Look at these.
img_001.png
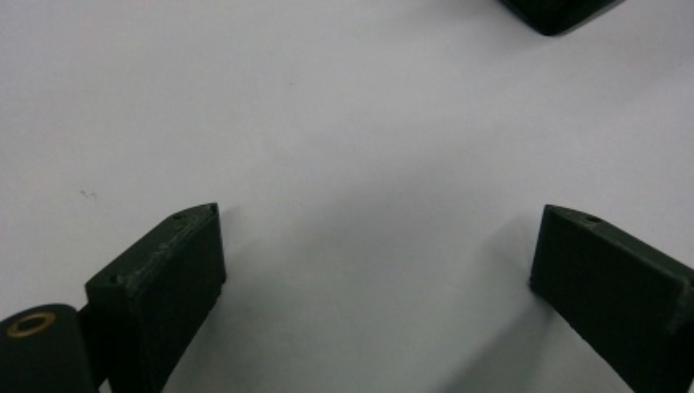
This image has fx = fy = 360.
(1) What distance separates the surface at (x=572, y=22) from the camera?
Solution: Approximately 14.0 centimetres.
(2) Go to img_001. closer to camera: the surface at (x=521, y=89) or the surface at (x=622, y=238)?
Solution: The surface at (x=622, y=238).
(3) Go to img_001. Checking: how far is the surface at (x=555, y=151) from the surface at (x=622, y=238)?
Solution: Approximately 6.4 centimetres.
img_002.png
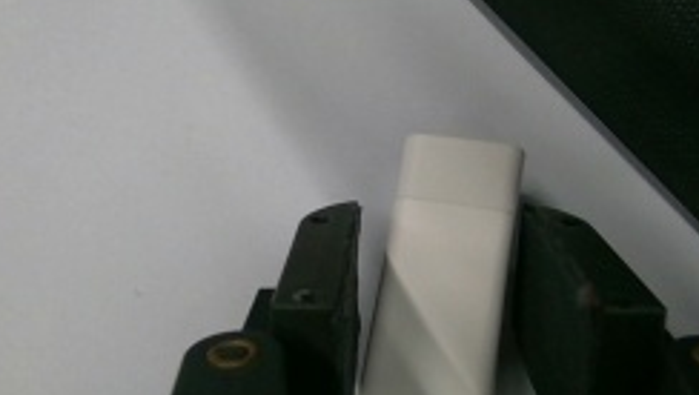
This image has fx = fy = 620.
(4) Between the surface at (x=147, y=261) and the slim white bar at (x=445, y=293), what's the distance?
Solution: Approximately 6.9 centimetres.
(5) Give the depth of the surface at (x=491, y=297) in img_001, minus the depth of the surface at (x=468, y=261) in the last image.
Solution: 2.1 centimetres.
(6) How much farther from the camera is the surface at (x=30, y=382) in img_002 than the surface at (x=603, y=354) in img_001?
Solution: 5.3 centimetres.
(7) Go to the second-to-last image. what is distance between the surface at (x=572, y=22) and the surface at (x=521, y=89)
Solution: Approximately 3.8 centimetres.
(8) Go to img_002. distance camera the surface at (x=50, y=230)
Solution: Approximately 12.9 centimetres.
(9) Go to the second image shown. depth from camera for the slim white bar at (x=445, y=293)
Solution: Approximately 7.9 centimetres.
